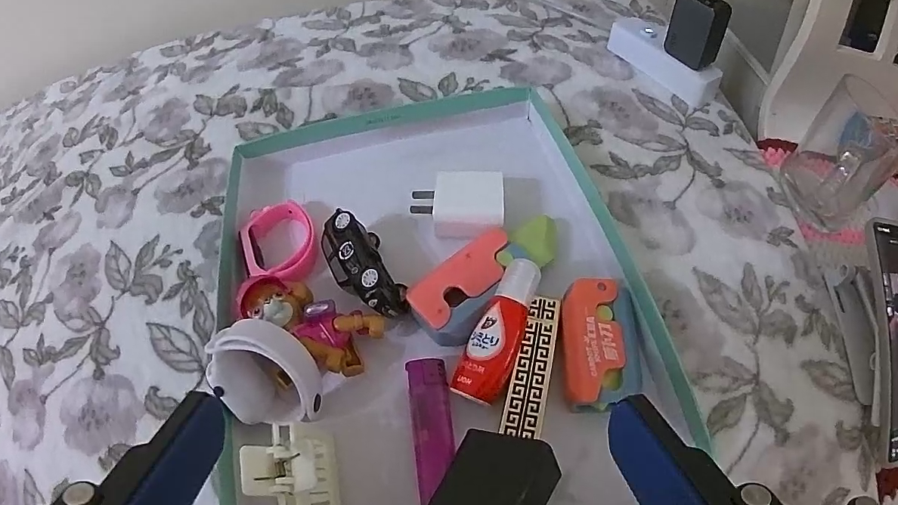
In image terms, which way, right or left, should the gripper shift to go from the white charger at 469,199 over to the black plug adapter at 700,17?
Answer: Right.
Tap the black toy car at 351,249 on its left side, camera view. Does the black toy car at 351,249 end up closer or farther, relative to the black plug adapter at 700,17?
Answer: Closer.
